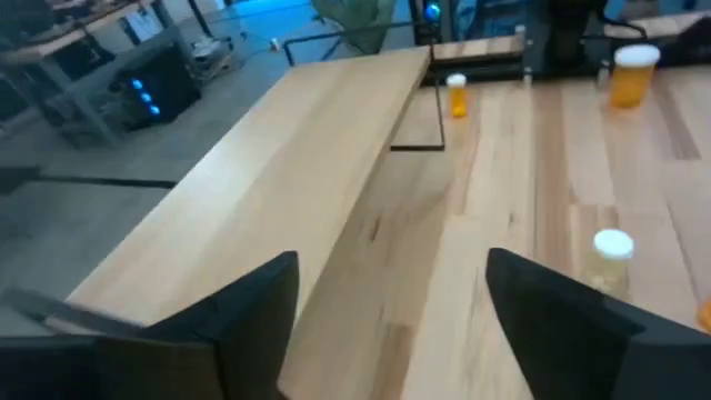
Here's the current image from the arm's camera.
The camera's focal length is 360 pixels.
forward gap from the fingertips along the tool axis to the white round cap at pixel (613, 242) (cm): 15.9
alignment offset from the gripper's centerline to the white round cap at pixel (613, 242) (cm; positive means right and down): [+19.1, +7.0]
